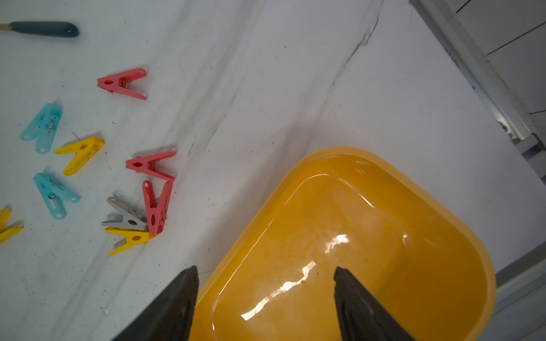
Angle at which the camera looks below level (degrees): 86
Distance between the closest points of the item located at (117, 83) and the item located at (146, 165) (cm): 6.0
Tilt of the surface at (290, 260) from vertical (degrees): 90
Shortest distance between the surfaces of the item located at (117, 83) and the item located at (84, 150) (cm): 5.1
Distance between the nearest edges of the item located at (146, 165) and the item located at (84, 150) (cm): 4.2
